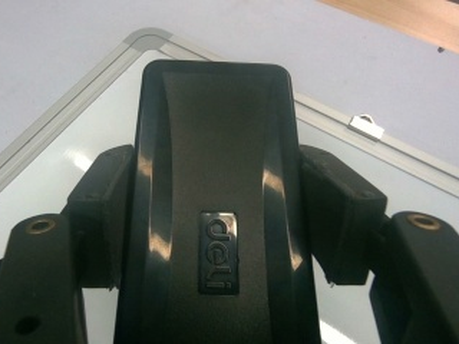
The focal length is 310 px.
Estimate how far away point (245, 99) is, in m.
0.09
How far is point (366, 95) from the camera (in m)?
0.20
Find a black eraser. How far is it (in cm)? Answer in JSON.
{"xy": [213, 208], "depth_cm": 7.6}
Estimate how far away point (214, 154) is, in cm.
8.2
